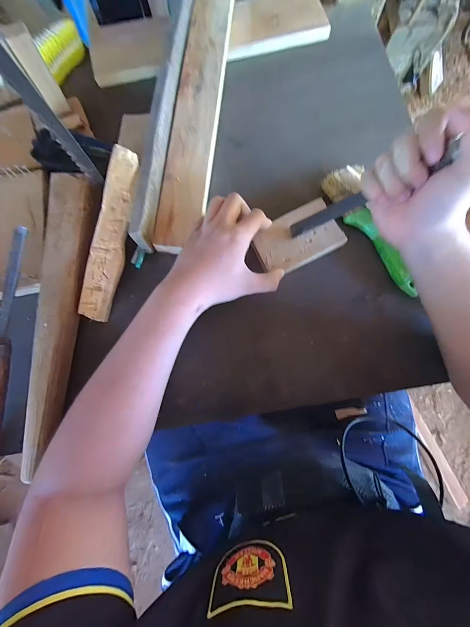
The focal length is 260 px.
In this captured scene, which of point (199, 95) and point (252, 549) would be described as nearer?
point (252, 549)

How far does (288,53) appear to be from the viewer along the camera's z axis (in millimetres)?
413

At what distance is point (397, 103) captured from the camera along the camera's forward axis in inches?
14.84

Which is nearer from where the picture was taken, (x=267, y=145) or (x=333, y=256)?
(x=333, y=256)

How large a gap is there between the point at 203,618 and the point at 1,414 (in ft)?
0.97

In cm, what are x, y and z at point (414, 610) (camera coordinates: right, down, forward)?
(11.8, 19.6, 17.2)

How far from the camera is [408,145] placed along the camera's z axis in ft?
0.79

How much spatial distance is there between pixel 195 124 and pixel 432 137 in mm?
290

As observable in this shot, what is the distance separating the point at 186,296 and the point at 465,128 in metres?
0.28

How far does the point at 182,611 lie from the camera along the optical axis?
201 mm

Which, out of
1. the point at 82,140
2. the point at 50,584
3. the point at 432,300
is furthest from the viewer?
the point at 82,140

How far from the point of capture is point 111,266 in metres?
0.33

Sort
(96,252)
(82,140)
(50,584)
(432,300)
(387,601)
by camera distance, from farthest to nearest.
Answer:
(82,140) > (96,252) > (432,300) > (50,584) > (387,601)

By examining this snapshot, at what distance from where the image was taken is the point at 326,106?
0.40m

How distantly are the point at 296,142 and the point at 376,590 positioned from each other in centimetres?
51.5

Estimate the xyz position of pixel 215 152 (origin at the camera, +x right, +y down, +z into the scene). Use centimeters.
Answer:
(-2.9, -24.1, 39.0)

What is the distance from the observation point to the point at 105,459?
0.825ft

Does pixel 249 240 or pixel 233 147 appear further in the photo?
pixel 233 147

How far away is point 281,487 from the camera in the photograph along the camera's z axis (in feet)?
1.19

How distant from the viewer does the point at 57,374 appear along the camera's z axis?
0.31 m

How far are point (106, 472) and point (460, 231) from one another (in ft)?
1.34

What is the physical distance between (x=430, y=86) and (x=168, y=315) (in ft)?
5.20

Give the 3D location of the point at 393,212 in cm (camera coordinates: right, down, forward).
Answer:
(16.1, -10.2, 26.5)
